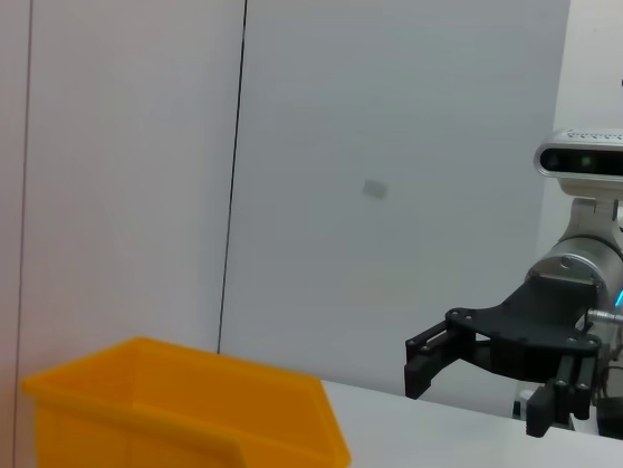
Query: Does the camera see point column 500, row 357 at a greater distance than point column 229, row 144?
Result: no
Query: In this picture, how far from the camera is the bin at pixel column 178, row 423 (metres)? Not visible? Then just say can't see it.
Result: about 0.450 m
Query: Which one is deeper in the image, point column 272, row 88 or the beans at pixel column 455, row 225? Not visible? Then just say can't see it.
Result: can't see it
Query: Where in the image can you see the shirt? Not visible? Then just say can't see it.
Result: can't see it
